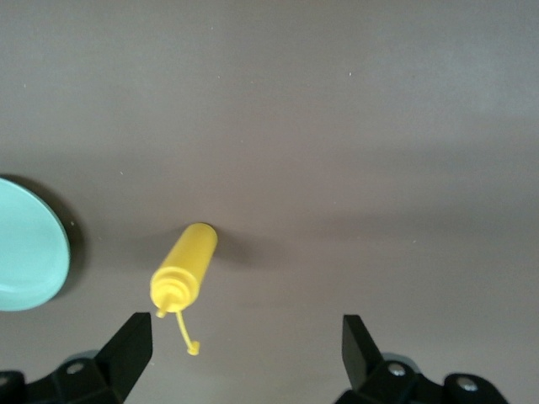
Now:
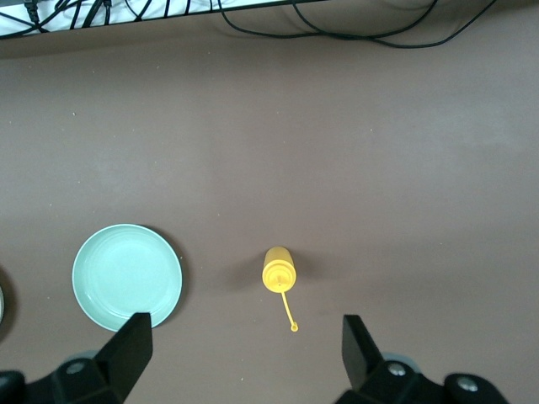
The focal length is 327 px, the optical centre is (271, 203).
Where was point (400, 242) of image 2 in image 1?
[363, 234]
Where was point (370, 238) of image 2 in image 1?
[325, 225]
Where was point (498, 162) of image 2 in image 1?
[519, 143]
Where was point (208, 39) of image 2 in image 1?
out of view
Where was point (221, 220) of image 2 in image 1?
[125, 181]
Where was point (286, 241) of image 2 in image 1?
[213, 217]
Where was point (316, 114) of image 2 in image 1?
[271, 36]
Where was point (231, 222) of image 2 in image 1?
[138, 184]
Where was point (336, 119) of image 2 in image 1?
[301, 50]
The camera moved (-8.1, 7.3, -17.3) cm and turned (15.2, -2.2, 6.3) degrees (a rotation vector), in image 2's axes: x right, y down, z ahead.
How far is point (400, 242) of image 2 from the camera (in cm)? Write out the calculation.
In image 1: (363, 234)
Lens distortion: small
Without the rotation = (363, 234) rotated by (-15.2, 2.2, -6.3) degrees = (391, 315)
Parallax in y = 315 - 242 = 73 px
Pixels from centre = 315 - 203 = 112 px
Depth = (focal length * move down - pixels from centre * move ahead) / parallax = (327 * 7.3 - 112 * (-17.3)) / 73 = (2387.1 - (-1937.6)) / 73 = 4324.7 / 73 = 59.2 cm
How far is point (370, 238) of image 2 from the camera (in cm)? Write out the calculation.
In image 1: (325, 225)
Lens distortion: small
Without the rotation = (325, 225) rotated by (-15.2, 2.2, -6.3) degrees = (348, 309)
Parallax in y = 309 - 238 = 71 px
Pixels from centre = 309 - 203 = 106 px
Depth = (focal length * move down - pixels from centre * move ahead) / parallax = (327 * 7.3 - 106 * (-17.3)) / 71 = (2387.1 - (-1833.8)) / 71 = 4220.9 / 71 = 59.4 cm
